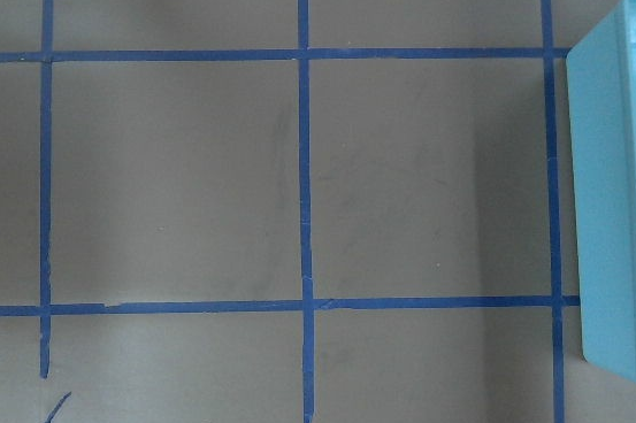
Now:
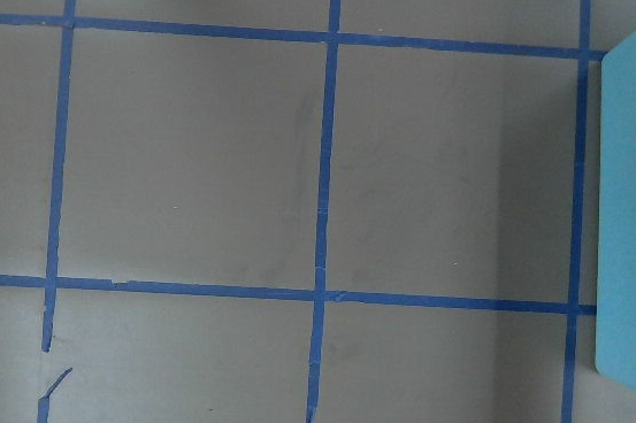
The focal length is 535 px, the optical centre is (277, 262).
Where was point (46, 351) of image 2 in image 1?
[45, 377]
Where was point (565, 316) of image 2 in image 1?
[550, 308]
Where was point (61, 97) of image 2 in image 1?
[44, 129]
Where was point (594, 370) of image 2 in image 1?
[582, 359]
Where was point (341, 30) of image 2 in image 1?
[310, 46]
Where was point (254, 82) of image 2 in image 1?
[230, 102]
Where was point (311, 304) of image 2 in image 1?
[300, 313]
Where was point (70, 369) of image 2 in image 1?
[69, 394]
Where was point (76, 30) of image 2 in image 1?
[54, 64]
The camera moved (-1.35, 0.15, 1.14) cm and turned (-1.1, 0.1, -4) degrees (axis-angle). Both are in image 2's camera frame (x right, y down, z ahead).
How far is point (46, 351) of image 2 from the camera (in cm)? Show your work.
Same point in image 1: (45, 377)
Lens distortion: small
Without the rotation = (45, 377) rotated by (1.1, -0.1, 4) degrees = (38, 350)
Parallax in x = 38 - 46 = -8 px, too small to triangulate
Depth by eye ≈ 49.1 cm
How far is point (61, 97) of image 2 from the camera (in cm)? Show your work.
Same point in image 1: (44, 129)
Lens distortion: small
Without the rotation = (44, 129) rotated by (1.1, -0.1, 4) degrees = (52, 102)
Parallax in x = 52 - 61 = -9 px, too small to triangulate
Depth by eye ≈ 49.2 cm
